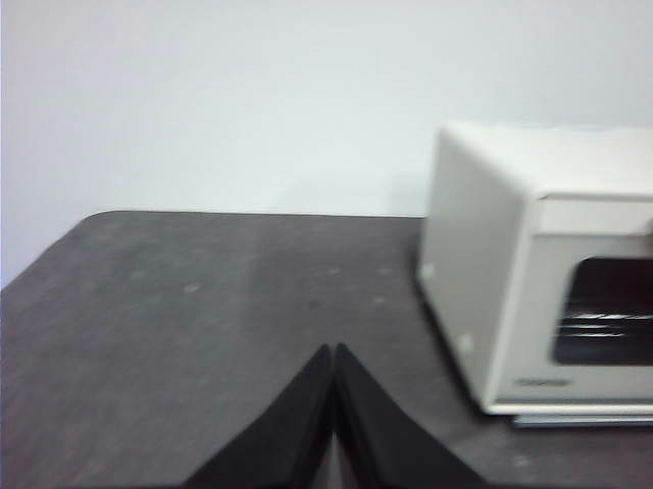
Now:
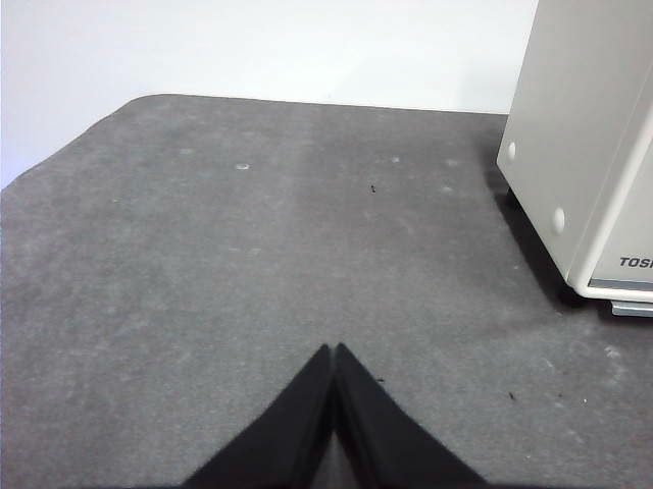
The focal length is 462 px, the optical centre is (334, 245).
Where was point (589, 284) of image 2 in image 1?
[493, 403]
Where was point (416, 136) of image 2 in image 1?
[352, 244]
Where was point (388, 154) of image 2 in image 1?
[326, 266]
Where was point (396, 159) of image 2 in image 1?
[334, 271]
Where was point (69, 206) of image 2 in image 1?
[23, 345]
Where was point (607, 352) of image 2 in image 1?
[517, 462]
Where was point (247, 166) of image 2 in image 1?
[196, 287]
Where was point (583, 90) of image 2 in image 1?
[472, 239]
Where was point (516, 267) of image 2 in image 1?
[439, 380]
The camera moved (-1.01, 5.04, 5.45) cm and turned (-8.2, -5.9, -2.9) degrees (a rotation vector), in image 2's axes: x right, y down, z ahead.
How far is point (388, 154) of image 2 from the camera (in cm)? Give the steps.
Match in image 1: (326, 266)
Lens distortion: small
Without the rotation = (326, 266) rotated by (8.2, 5.9, 2.9) degrees = (374, 200)
Shift in y = 200 - 154 = 46 px
Pixels from centre = 200 - 245 = -45 px
Depth = (focal length * move down - pixels from centre * move ahead) / shift = (462 * 5.04 - (-45) * 5.45) / 46 = (2328.48 - (-245.25)) / 46 = 2573.73 / 46 = 56.0 cm
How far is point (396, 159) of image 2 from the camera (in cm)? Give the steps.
Match in image 1: (334, 271)
Lens distortion: small
Without the rotation = (334, 271) rotated by (8.2, 5.9, 2.9) degrees = (382, 206)
Shift in y = 206 - 159 = 47 px
Pixels from centre = 206 - 245 = -39 px
Depth = (focal length * move down - pixels from centre * move ahead) / shift = (462 * 5.04 - (-39) * 5.45) / 47 = (2328.48 - (-212.55)) / 47 = 2541.03 / 47 = 54.1 cm
